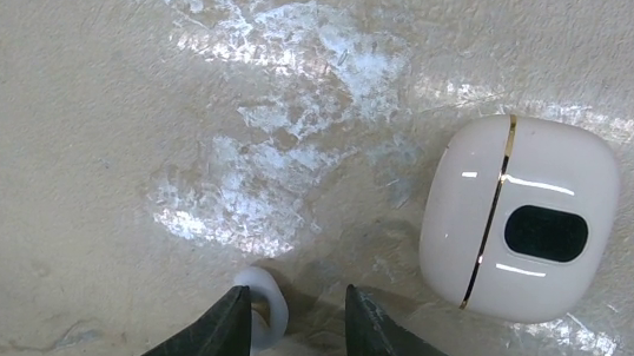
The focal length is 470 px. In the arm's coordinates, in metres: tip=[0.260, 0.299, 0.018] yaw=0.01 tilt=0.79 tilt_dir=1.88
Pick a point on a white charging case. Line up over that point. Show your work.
White charging case: pixel (522, 204)
Spot straight below the gripper: (304, 292)
Error right in the picture ≈ 0.062 m
Error up in the picture ≈ 0.031 m
Picture right, in the arm's axes = (cos(yaw), sin(yaw)) = (cos(0.01), sin(0.01)) = (1.000, 0.010)
Picture up, in the arm's axes = (-sin(yaw), cos(yaw)) = (-0.010, 1.000)
Move = error right × picture right + error up × picture up = 0.062 × (1.000, 0.010) + 0.031 × (-0.010, 1.000) = (0.062, 0.032) m
New position = tip + move = (0.260, 0.299) + (0.062, 0.032) = (0.322, 0.331) m
Distance to move = √(0.062² + 0.032²) = 0.070 m
Lined up before the move (within 0.02 m)? 0.070 ≥ 0.02, so no
